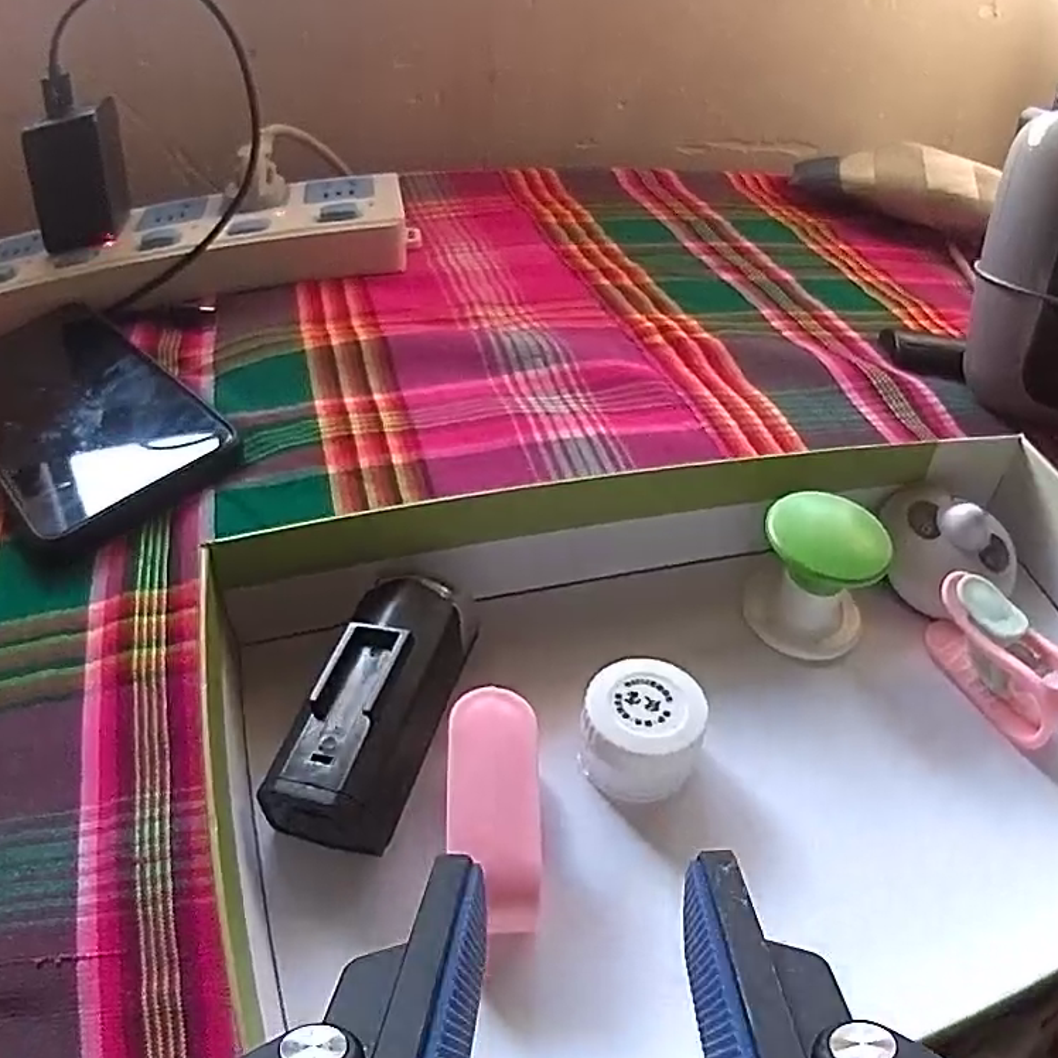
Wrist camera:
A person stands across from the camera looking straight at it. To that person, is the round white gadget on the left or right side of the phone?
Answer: Left.
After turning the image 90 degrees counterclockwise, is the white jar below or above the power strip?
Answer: Above.
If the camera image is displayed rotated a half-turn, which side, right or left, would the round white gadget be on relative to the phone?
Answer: Left.
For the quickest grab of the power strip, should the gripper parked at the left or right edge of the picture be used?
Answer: Left.
